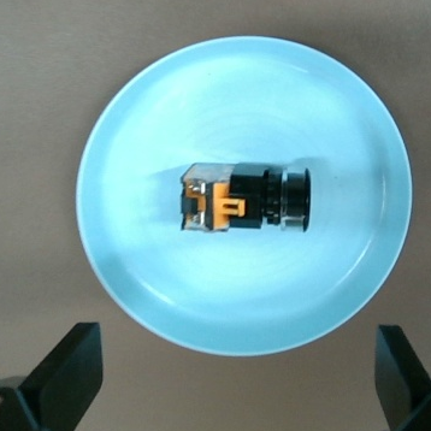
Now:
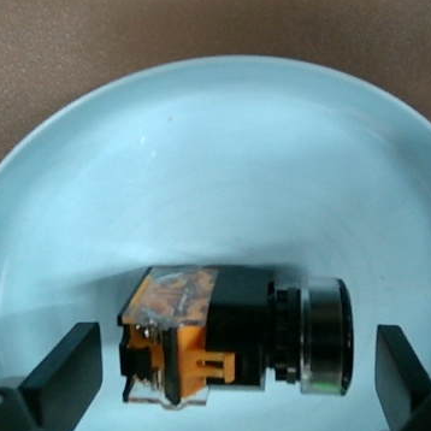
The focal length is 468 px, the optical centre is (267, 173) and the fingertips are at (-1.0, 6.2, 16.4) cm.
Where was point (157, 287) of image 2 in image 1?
[200, 169]
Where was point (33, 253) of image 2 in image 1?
[127, 152]
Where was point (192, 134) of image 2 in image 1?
[222, 83]
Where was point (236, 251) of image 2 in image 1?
[246, 156]
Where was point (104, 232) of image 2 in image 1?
[168, 141]
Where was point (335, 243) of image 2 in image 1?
[307, 155]
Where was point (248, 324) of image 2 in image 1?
[252, 186]
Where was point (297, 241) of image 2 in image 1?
[284, 152]
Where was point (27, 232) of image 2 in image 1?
[125, 138]
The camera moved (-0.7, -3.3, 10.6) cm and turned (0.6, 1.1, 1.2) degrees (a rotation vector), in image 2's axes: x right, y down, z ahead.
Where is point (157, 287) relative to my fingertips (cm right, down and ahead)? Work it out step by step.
Match in image 1: (200, 169)
Lens distortion: small
Without the rotation = (200, 169) rotated by (-0.6, -1.1, -1.2) degrees = (191, 175)
Shift in y = 175 - 287 = -112 px
Pixels from centre = 175 - 173 = 2 px
Depth = (focal length × move down - pixels from centre × move ahead) / shift = (468 × (-3.3) - 2 × 10.6) / (-112) = (-1544.4 - 21.2) / (-112) = -1565.6 / (-112) = 14.0 cm
Right of the camera = (x - centre x) × depth / focal length = (157 - 267) × 14.0 / 468 = -3.3 cm
Down from the camera = (y - centre y) × depth / focal length = (287 - 173) × 14.0 / 468 = 3.4 cm
Offset = (right, down, depth) - fingertips = (-3.3, 3.4, 14.0) - (-1.0, 6.2, 16.4) = (-2.3, -2.8, -2.4) cm
Between the fingers? no
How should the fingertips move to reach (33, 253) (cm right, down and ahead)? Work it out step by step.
Match in image 1: (127, 152)
Lens distortion: small
Without the rotation = (127, 152) rotated by (-0.6, -1.1, -1.2) degrees = (117, 160)
Shift in y = 160 - 253 = -93 px
Pixels from centre = 160 - 173 = -13 px
Depth = (focal length × move down - pixels from centre × move ahead) / shift = (468 × (-3.3) - (-13) × 10.6) / (-93) = (-1544.4 - (-137.8)) / (-93) = -1406.6 / (-93) = 15.1 cm
Right of the camera = (x - centre x) × depth / focal length = (33 - 267) × 15.1 / 468 = -7.5 cm
Down from the camera = (y - centre y) × depth / focal length = (253 - 173) × 15.1 / 468 = 2.6 cm
Offset = (right, down, depth) - fingertips = (-7.5, 2.6, 15.1) - (-1.0, 6.2, 16.4) = (-6.5, -3.6, -1.3) cm
Between the fingers? no
